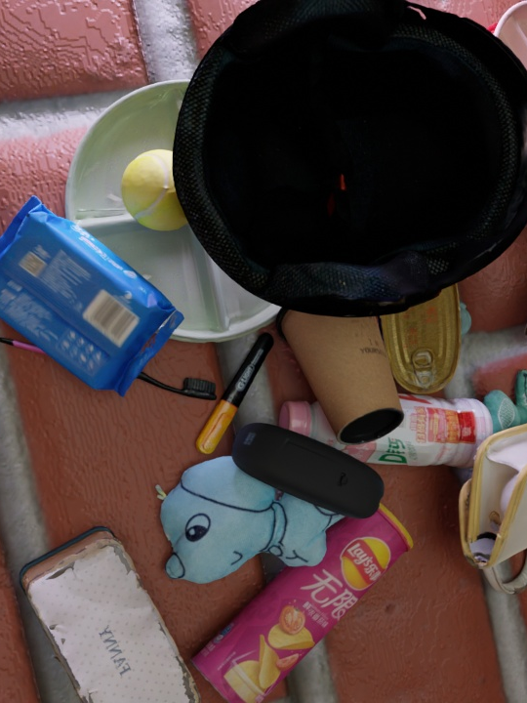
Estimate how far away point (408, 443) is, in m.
0.801
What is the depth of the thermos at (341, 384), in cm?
78.0
